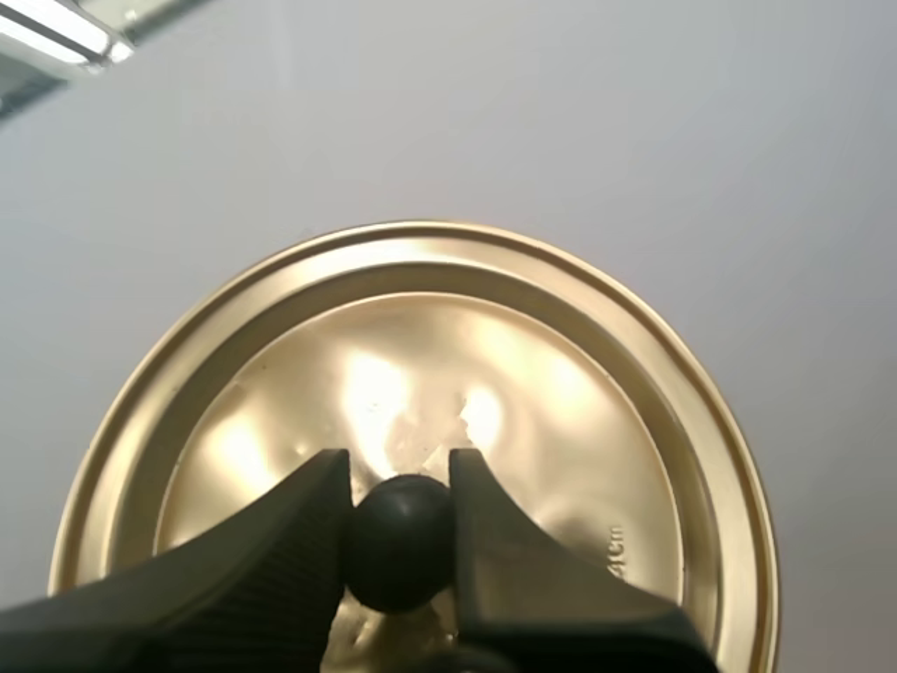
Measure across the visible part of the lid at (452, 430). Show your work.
Actual size: about 15.6 cm
Opposite edges: (123, 391), (753, 467)
Size in pixels = sqrt((753 - 123)^2 + (467 - 391)^2) = 635 px
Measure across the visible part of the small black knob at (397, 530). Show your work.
Actual size: about 2.7 cm
Opposite edges: (397, 477), (397, 612)
Size in pixels = 612 - 477 = 135 px
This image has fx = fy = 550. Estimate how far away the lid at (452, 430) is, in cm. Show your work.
Depth = focal length * actual size / size in pixels = 550 * 15.6 / 635 = 13.5 cm
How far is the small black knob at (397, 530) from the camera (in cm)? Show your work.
Depth = focal length * actual size / size in pixels = 550 * 2.7 / 135 = 11.0 cm
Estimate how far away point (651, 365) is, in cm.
13.5
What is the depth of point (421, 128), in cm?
22.0
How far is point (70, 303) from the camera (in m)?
0.203
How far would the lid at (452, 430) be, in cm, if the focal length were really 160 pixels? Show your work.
Depth = focal length * actual size / size in pixels = 160 * 15.6 / 635 = 3.9 cm
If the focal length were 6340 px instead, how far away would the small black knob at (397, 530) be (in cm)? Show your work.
Depth = focal length * actual size / size in pixels = 6340 * 2.7 / 135 = 126.8 cm
